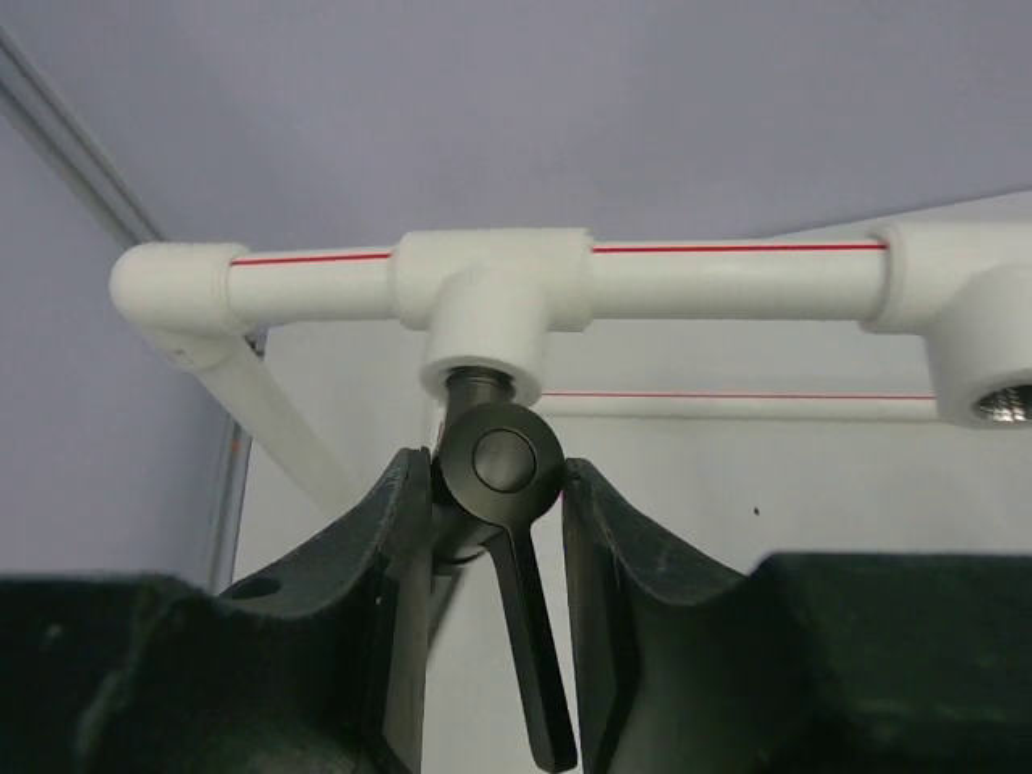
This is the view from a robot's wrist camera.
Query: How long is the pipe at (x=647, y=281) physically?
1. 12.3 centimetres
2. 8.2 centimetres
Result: 2. 8.2 centimetres
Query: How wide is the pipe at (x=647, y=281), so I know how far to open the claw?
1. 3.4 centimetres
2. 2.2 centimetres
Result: 2. 2.2 centimetres
